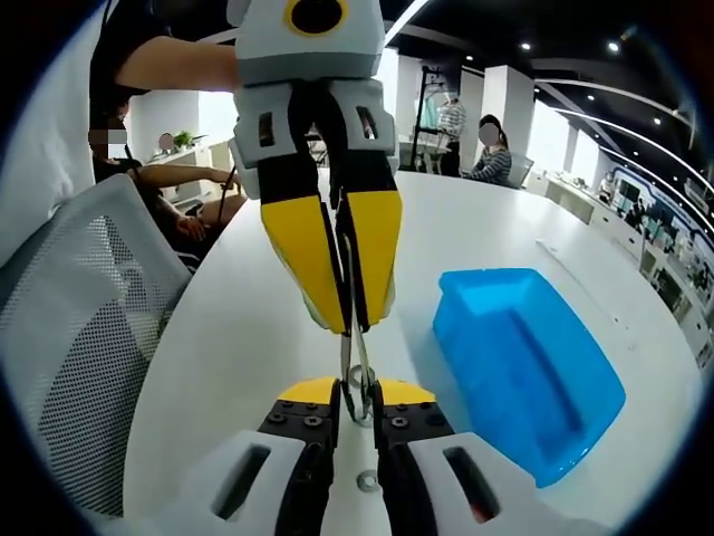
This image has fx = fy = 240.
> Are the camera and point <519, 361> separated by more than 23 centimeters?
No.
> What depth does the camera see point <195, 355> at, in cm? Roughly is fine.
From where the picture was taken, point <195, 355> is about 15 centimeters away.
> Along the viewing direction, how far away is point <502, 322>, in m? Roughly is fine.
Looking through the camera, point <502, 322> is about 0.20 meters away.
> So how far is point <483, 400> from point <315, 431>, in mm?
The distance separating point <483, 400> and point <315, 431> is roughly 112 millimeters.
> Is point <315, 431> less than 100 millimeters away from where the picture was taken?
Yes.
